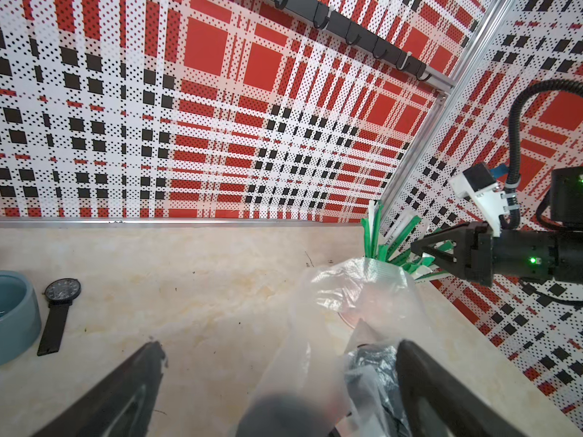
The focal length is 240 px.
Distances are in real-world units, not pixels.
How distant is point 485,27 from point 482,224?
60.0 cm

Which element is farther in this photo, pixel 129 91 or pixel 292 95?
pixel 292 95

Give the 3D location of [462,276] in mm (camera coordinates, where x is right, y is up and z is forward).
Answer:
(233, -74, 351)

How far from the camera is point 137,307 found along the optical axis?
0.370 m

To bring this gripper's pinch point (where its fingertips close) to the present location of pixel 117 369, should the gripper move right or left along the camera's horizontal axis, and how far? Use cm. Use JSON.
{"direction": "left", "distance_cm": 4.9}

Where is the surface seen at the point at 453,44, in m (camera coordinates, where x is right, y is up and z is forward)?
(0.415, 0.423, 0.657)

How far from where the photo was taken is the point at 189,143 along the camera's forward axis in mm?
519

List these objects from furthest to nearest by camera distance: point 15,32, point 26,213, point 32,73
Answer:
point 26,213, point 32,73, point 15,32

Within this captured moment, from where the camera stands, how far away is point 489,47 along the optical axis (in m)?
0.666

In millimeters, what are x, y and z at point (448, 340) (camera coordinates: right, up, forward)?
(343, -251, 563)

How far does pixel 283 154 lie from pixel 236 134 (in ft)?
0.463

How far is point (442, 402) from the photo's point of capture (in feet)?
0.237

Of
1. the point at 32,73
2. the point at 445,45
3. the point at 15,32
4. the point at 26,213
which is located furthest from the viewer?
the point at 445,45

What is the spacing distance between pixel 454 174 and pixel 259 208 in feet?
1.868

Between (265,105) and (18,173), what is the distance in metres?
0.478

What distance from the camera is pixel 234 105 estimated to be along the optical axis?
51.3cm

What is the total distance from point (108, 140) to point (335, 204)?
63.6cm

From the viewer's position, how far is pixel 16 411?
0.790ft

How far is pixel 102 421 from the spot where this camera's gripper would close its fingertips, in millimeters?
56

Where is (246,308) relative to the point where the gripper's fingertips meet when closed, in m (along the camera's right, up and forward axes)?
(-0.077, -0.103, 0.345)

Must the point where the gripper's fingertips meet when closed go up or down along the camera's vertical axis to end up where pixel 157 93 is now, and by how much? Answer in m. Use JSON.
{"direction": "up", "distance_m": 0.267}

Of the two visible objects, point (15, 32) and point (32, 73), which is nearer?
point (15, 32)

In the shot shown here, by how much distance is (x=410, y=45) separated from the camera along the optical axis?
0.604m

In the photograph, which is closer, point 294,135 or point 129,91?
point 129,91

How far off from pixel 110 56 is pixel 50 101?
0.392ft

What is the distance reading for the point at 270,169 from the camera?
0.654m

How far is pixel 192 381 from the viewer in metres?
0.322
